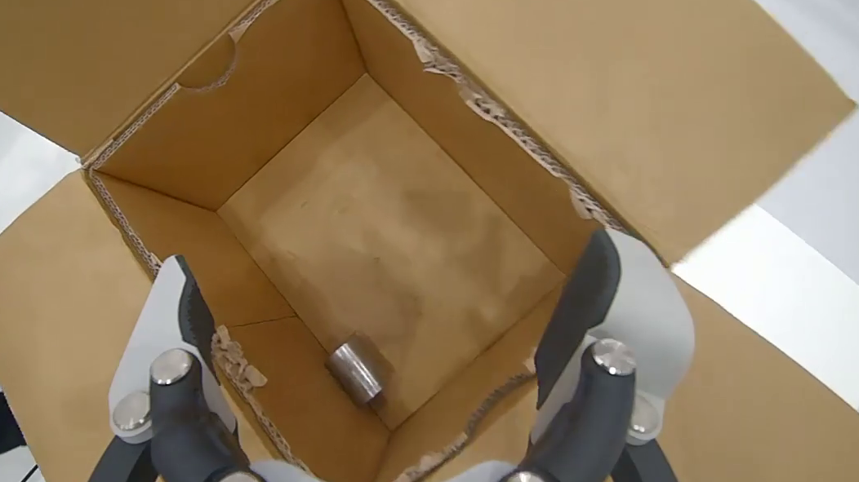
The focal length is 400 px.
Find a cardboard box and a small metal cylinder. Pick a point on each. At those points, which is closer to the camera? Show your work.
Cardboard box: pixel (378, 130), depth ≈ 41.0 cm
Small metal cylinder: pixel (357, 364), depth ≈ 33.9 cm
Compare the depths: 33.9 < 41.0
Answer: small metal cylinder
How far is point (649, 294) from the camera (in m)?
0.080
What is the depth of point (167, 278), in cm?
10.3
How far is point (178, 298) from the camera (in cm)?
9.7
